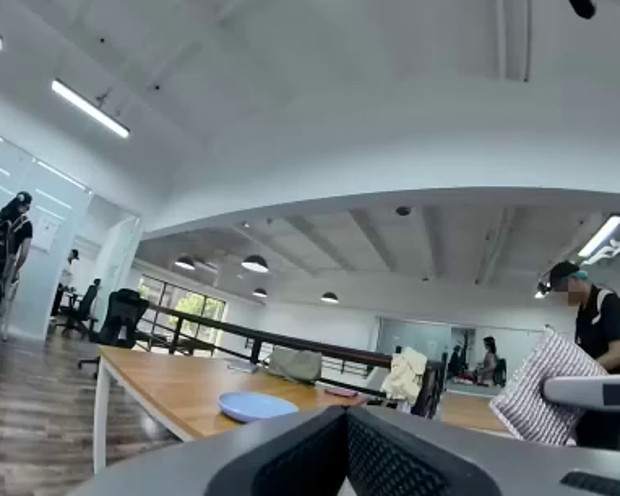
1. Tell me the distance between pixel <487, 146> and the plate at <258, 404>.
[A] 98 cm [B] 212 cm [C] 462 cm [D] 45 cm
B
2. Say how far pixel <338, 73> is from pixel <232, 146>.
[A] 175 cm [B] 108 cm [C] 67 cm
A
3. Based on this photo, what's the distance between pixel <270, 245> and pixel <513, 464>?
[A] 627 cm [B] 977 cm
A
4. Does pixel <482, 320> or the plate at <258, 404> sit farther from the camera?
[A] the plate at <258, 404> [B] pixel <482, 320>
B
